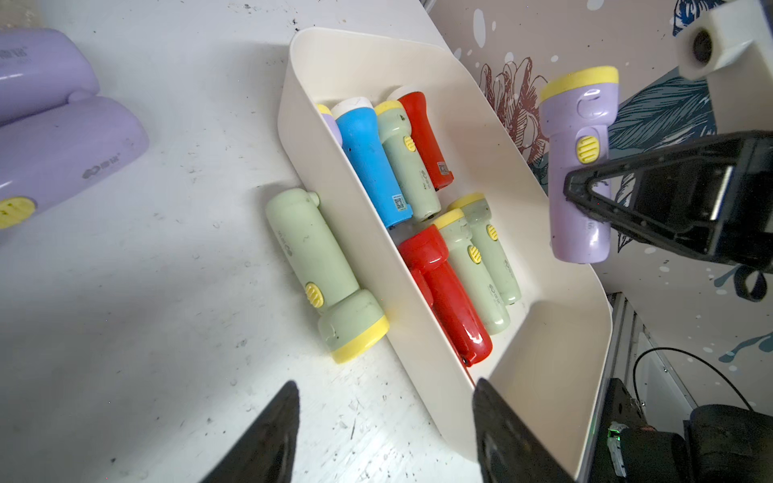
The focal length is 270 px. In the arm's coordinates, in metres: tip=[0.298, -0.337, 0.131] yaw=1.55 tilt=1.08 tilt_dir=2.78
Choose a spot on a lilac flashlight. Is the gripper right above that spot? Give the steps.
Lilac flashlight: pixel (578, 106)
Spot straight below the gripper: (292, 395)
Offset right in the image ≈ 0.110 m
Offset up in the image ≈ 0.150 m
Image right, in the arm's axes = (cos(yaw), sin(yaw)) = (cos(1.55), sin(1.55)) = (0.021, 1.000)
Image up, in the arm's axes = (-sin(yaw), cos(yaw)) = (-1.000, 0.021)
Move = offset right × image right + offset up × image up = 0.110 × (0.021, 1.000) + 0.150 × (-1.000, 0.021) = (-0.148, 0.113) m
Goal = tip + move = (0.298, -0.337) + (-0.148, 0.113) = (0.150, -0.224) m
Distance to move = √((-0.148)² + 0.113²) = 0.186 m
Lined up (within 0.02 m)? 0.186 ≥ 0.02, so no
